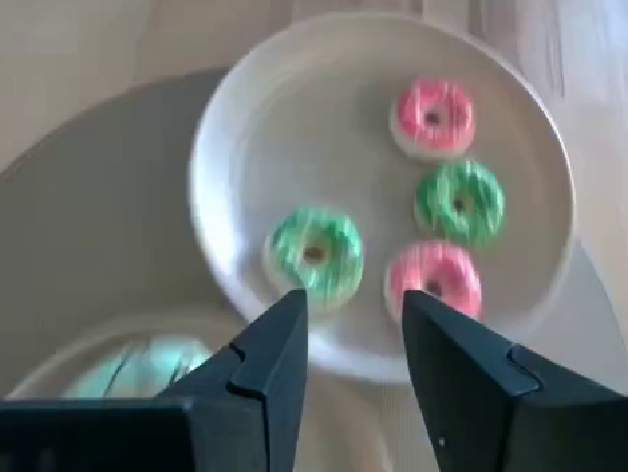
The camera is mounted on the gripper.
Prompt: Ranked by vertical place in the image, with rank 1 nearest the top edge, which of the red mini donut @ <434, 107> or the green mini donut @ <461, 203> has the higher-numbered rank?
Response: The green mini donut

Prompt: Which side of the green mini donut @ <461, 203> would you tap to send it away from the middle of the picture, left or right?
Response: Left

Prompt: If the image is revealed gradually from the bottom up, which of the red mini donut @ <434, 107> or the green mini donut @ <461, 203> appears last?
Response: The red mini donut

